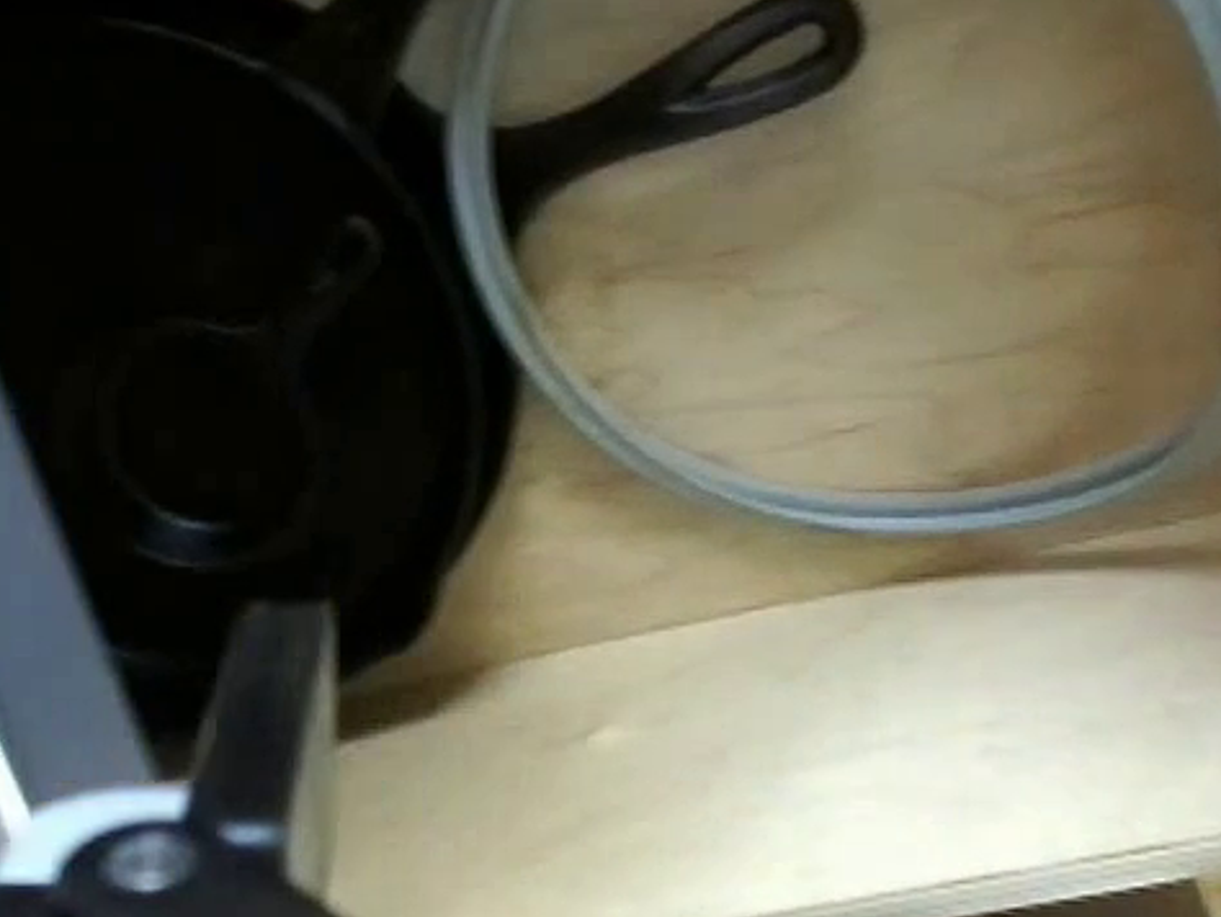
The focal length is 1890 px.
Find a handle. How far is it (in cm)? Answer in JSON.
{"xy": [699, 94], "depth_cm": 61.9}
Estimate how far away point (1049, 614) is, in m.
0.625
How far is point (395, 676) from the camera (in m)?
0.716
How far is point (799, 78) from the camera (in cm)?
60.9
